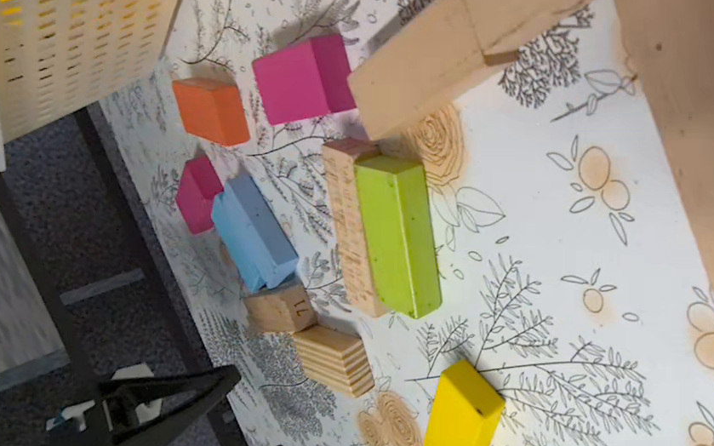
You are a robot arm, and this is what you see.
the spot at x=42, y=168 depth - 0.664 m
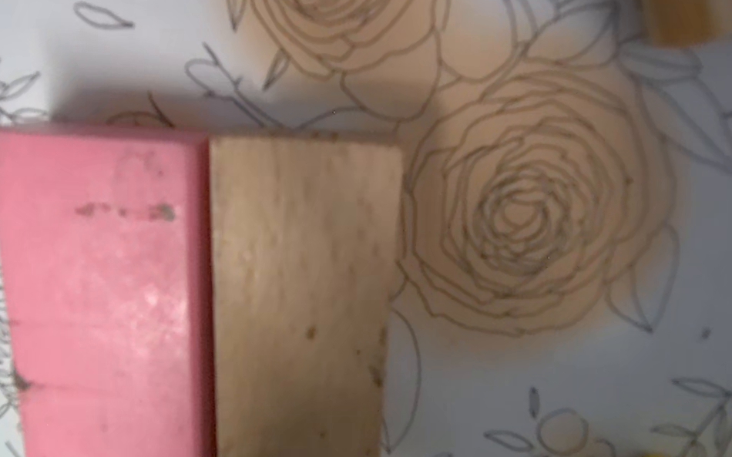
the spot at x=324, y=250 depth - 0.068 m
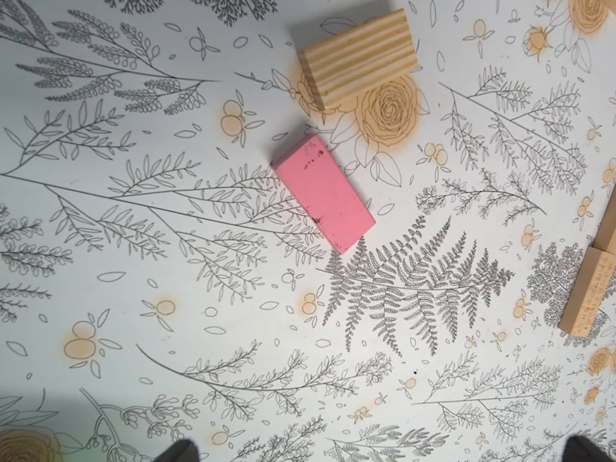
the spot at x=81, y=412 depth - 0.221 m
